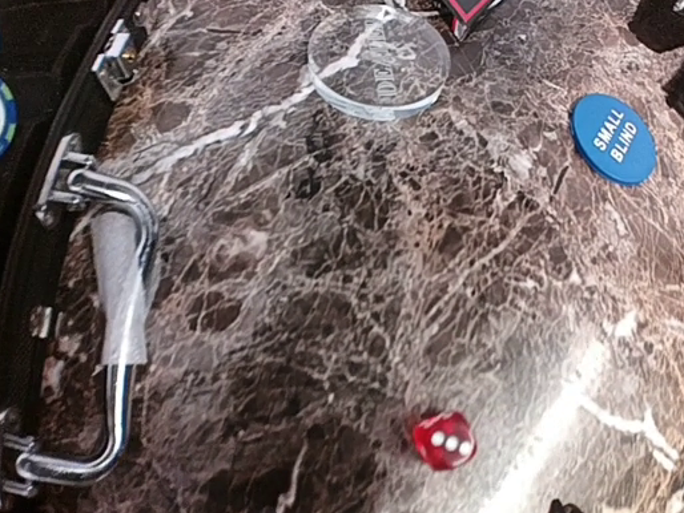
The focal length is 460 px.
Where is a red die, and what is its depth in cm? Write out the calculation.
Pixel: (443, 439)
Edges: (419, 452), (471, 431)
Size in the image = sqrt((471 - 419)**2 + (452 - 431)**2) = 56 px
Physical size ~ 1.8 cm
Depth = focal length * physical size / size in the image = 460 * 1.8 / 56 = 14.8 cm
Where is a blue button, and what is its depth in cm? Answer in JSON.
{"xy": [615, 142], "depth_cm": 19.0}
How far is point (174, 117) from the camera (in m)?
0.159
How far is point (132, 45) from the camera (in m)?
0.137
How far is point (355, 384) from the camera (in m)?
0.151
